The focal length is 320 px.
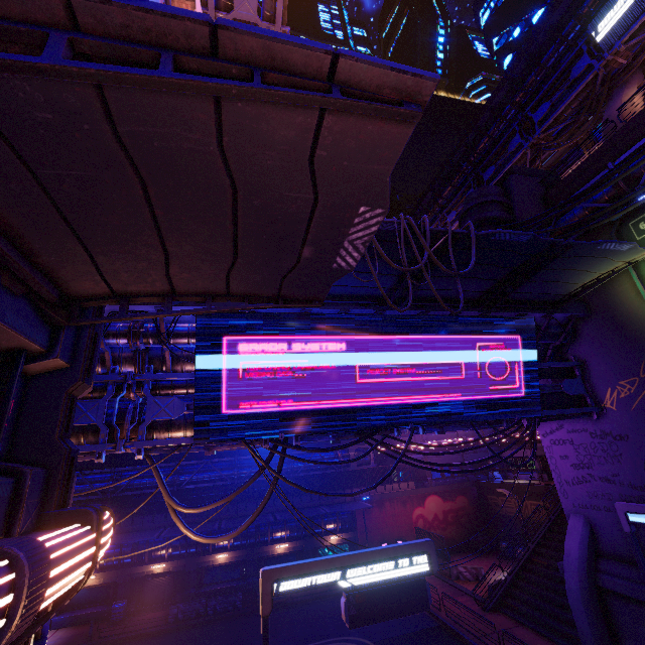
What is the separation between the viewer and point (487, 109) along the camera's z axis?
3866 cm

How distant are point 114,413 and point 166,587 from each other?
1009 inches

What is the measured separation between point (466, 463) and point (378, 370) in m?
5.94

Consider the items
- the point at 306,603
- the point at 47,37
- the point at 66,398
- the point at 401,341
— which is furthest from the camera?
the point at 306,603

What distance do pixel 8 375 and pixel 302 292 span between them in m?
4.40

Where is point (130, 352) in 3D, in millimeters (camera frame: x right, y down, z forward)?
(-7134, 1105, 11984)

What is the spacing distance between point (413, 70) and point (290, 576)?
11.1m

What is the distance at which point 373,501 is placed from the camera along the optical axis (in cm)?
3206

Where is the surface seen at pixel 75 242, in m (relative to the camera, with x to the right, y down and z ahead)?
(-2.95, -0.96, 3.85)

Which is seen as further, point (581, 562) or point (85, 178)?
point (581, 562)

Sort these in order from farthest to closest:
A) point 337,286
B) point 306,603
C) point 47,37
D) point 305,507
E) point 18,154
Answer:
1. point 305,507
2. point 306,603
3. point 337,286
4. point 18,154
5. point 47,37

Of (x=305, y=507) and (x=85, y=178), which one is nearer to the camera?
(x=85, y=178)

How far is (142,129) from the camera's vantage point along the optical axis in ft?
8.96

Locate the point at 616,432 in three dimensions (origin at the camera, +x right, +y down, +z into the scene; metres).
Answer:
(13.21, 4.96, 14.50)

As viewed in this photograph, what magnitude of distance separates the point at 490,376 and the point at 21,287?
48.0 ft

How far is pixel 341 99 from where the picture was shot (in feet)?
8.11

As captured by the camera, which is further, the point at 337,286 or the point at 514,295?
the point at 514,295

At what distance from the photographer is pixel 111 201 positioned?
11.1 feet

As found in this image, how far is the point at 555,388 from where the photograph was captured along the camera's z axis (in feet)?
49.2

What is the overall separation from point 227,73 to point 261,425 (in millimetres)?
10308

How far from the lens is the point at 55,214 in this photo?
342 centimetres

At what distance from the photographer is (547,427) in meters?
17.7

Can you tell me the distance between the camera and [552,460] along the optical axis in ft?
57.1
